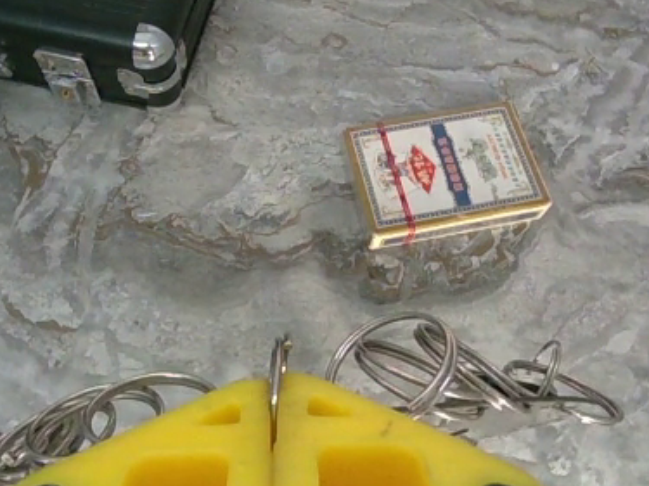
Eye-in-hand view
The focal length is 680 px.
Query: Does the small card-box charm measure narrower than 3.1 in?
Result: yes
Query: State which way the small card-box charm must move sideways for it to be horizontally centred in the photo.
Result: left
